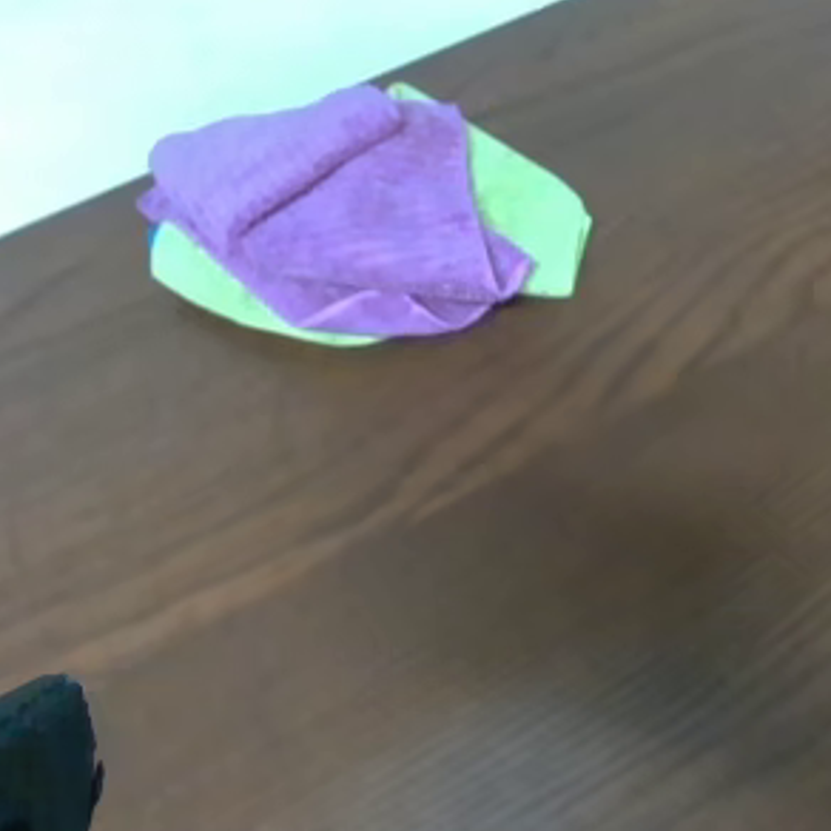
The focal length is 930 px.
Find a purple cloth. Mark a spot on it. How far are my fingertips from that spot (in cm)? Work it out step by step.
Where the fingertips would meet: pixel (530, 764), depth ≈ 9.5 cm
Purple cloth: pixel (317, 192), depth ≈ 45.3 cm
Forward = object depth − fingertip depth = 45.3 − 9.5 = 35.8 cm
Right of the fingertips ≈ -10.5 cm
Down from the fingertips ≈ -14.9 cm
Total distance = √(forward² + right² + down²) = √(35.8² + (-10.5)² + (-14.9)²) = 40.2 cm
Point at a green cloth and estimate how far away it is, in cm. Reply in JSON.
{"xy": [530, 206], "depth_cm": 48.5}
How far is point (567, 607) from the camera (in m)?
0.374
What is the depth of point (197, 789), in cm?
34.9
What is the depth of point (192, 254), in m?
0.502
